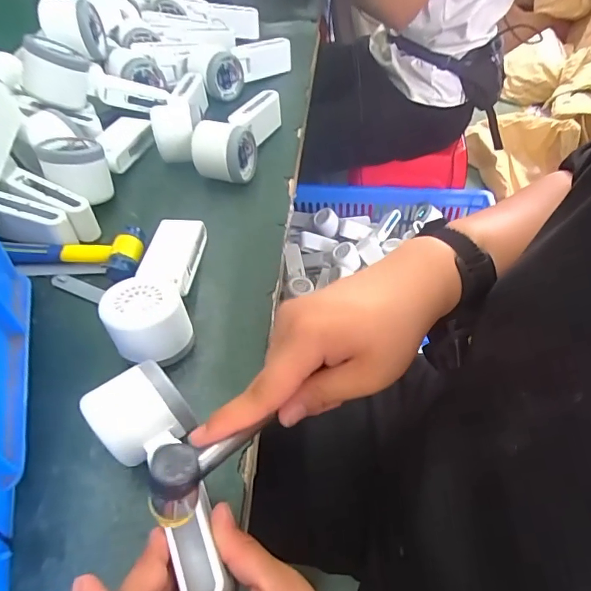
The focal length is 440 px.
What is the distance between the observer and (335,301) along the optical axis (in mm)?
268

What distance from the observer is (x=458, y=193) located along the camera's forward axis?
1090mm

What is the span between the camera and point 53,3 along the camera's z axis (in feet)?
1.98

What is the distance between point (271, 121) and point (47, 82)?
24.4cm

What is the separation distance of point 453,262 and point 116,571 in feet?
0.98

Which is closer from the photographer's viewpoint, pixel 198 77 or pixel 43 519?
pixel 43 519

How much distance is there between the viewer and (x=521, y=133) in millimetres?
1869

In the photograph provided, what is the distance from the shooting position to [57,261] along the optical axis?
1.516 ft

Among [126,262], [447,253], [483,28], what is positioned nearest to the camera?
[447,253]

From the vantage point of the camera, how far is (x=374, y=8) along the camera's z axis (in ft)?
2.86

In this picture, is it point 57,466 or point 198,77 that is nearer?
point 57,466

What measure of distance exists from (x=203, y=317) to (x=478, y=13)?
2.906 feet

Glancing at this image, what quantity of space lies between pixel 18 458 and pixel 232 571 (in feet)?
0.58

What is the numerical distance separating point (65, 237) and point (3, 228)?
2.07 inches

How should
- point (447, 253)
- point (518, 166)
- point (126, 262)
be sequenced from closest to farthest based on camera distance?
point (447, 253) → point (126, 262) → point (518, 166)

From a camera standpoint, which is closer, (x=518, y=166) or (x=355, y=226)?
(x=355, y=226)

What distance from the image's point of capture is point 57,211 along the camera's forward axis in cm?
46.3

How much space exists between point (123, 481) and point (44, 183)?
0.32 m

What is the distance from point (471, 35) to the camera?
0.94 m

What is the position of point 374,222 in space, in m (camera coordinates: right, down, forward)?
(0.218, -0.180, 1.167)

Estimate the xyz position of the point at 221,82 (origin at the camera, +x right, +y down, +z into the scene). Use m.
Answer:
(-0.091, -0.281, 0.673)

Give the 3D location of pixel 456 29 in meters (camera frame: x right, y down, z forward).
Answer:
(0.335, -0.524, 0.928)

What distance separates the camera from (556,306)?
0.22 m
